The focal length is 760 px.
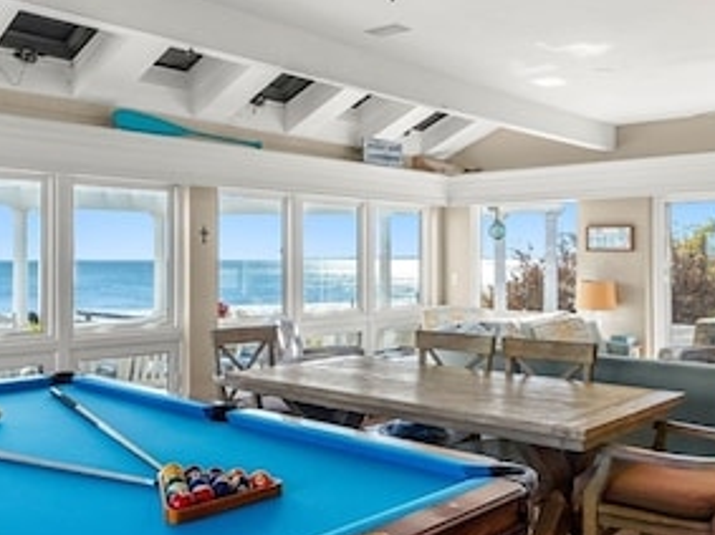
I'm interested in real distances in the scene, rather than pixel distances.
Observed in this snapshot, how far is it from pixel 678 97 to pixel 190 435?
5.37 meters

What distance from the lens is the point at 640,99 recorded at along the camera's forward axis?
6.47m

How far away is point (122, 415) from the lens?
277 centimetres

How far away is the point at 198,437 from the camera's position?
2.47 m

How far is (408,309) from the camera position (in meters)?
8.27

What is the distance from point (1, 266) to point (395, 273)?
4.31m

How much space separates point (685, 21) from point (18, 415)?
13.1ft

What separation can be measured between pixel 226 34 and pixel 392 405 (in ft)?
7.24

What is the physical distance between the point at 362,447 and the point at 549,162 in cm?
629

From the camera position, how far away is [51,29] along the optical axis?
16.0 ft

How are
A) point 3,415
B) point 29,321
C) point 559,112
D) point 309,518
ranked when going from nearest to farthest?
point 309,518 → point 3,415 → point 29,321 → point 559,112

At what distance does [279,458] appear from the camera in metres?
2.23

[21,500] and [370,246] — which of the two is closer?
[21,500]

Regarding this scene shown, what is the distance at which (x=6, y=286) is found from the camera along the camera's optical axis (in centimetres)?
502

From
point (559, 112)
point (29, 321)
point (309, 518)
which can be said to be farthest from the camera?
point (559, 112)

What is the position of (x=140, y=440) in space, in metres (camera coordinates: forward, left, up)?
(2.41, 0.71, -0.57)

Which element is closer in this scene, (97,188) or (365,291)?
(97,188)

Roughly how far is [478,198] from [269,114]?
9.09 feet

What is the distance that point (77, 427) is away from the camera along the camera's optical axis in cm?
257

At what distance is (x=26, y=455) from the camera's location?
2179 mm

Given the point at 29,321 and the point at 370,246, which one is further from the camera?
the point at 370,246

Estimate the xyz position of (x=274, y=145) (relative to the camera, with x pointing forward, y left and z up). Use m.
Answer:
(6.70, 0.76, 1.08)

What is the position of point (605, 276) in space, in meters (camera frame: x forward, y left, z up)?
(7.67, -2.41, -0.09)
